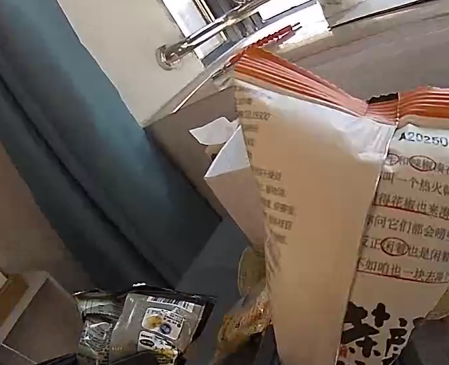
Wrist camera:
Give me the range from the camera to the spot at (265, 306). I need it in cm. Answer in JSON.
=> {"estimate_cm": 30.0}
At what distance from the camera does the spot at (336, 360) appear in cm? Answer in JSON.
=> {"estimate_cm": 8.4}
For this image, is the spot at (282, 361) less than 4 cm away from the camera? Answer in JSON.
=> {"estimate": false}
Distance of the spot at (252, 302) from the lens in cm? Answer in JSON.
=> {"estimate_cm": 31.3}
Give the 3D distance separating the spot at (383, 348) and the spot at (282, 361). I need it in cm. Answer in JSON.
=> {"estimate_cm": 2.6}
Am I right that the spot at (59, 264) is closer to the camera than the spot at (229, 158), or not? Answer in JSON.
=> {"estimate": false}
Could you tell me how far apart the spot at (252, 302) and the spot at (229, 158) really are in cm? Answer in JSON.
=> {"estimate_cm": 14.0}
